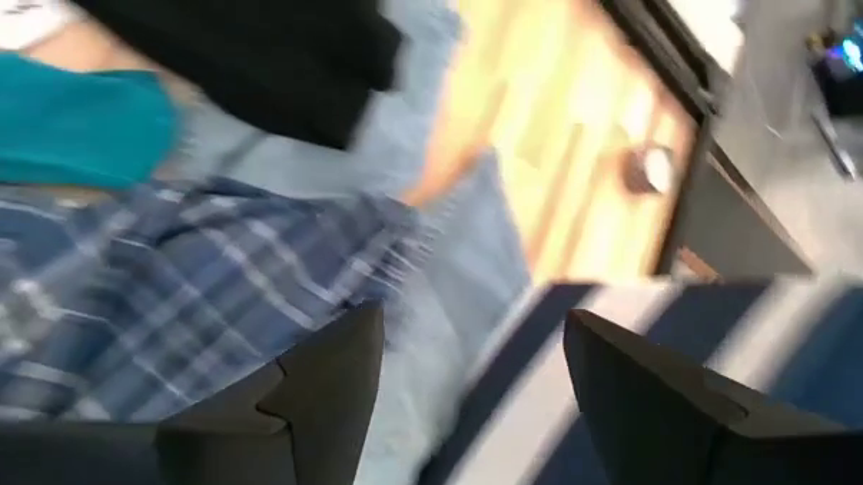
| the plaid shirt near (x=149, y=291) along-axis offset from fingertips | 10.1 centimetres |
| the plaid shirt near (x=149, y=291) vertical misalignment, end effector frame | down: 3.4 centimetres |
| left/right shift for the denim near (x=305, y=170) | left: 9.8 centimetres |
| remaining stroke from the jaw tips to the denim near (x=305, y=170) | 23.9 centimetres |
